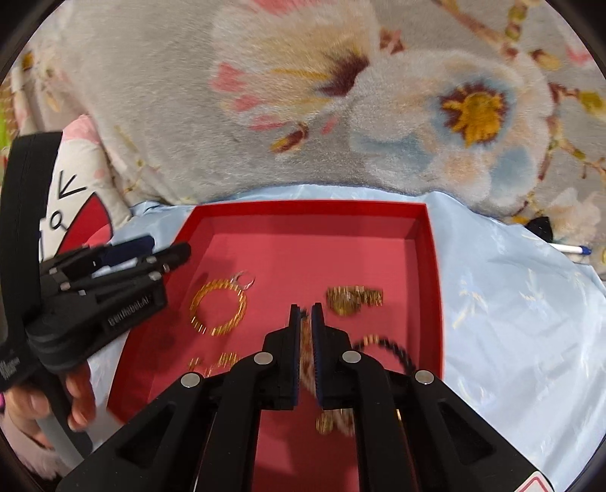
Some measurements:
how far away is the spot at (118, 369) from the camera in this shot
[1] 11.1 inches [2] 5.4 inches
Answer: 2
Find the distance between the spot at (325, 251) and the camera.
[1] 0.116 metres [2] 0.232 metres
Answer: 2
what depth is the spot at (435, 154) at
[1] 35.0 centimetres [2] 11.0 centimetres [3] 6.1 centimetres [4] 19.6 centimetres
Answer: 4
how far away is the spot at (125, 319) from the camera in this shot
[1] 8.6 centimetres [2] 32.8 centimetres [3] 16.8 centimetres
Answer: 1
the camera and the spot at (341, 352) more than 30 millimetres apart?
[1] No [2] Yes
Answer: 2
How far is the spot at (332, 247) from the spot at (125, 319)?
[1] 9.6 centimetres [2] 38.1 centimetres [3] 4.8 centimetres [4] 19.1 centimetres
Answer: 4
